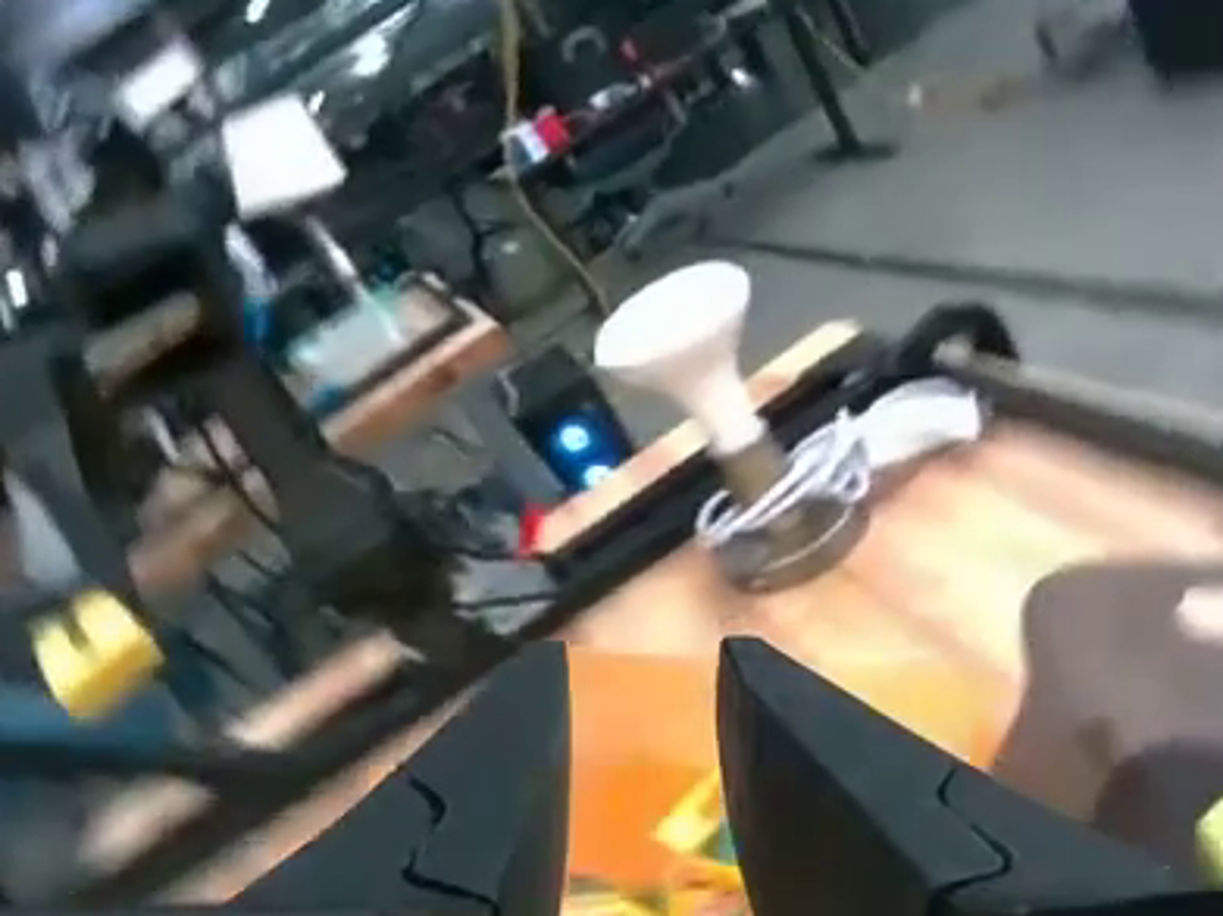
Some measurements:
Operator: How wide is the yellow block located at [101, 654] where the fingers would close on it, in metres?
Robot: 0.024 m.
